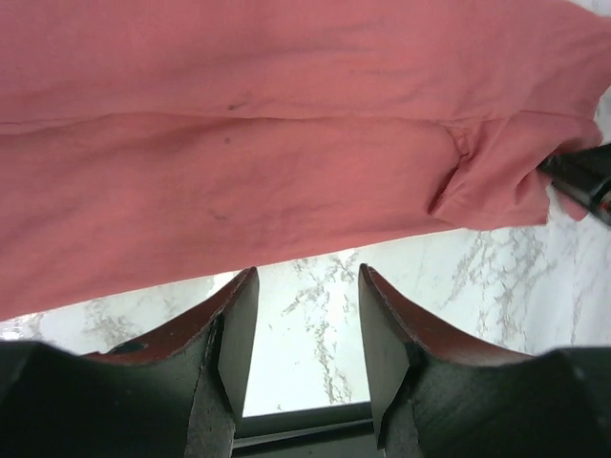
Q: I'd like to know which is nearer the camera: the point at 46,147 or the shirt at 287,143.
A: the point at 46,147
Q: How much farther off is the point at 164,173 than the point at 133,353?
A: 7.0 inches
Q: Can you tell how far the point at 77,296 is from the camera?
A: 9.3 inches
